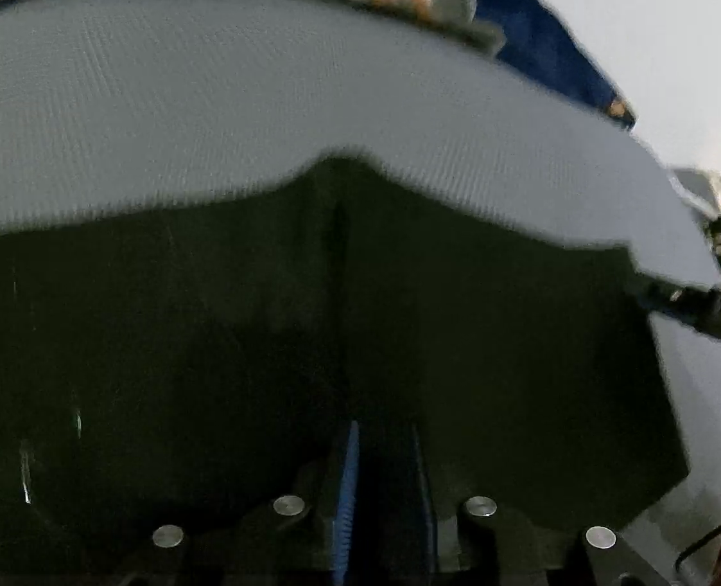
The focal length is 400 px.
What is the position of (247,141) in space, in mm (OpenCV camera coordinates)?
(-65, -87, 209)

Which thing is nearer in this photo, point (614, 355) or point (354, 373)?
point (354, 373)

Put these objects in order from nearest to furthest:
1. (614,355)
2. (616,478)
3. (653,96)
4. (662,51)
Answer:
(616,478) < (614,355) < (662,51) < (653,96)

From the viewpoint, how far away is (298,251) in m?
0.174

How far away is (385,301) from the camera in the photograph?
181 mm

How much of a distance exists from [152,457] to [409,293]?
0.436 feet

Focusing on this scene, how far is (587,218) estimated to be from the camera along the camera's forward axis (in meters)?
0.322

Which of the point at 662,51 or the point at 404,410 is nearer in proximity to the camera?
the point at 404,410

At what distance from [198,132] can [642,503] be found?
358 millimetres

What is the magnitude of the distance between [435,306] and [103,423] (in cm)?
15.5

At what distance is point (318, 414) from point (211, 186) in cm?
12.2

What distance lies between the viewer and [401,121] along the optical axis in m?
0.276

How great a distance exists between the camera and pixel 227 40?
0.854 feet

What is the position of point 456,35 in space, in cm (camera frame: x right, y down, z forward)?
(12.0, -34.2, 43.1)

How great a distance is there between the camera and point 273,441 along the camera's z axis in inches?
5.21

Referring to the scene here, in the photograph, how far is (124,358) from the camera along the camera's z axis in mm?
125

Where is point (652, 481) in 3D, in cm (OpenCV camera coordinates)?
(19.9, 12.5, 19.2)

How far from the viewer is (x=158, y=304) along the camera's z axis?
14.0cm

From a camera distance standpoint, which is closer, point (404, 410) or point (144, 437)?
point (144, 437)

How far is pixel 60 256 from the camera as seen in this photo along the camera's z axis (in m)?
0.129

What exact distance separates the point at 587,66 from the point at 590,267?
450 millimetres

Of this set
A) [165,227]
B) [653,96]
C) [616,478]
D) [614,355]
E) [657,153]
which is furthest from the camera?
[657,153]

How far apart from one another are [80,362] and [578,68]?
0.676 meters
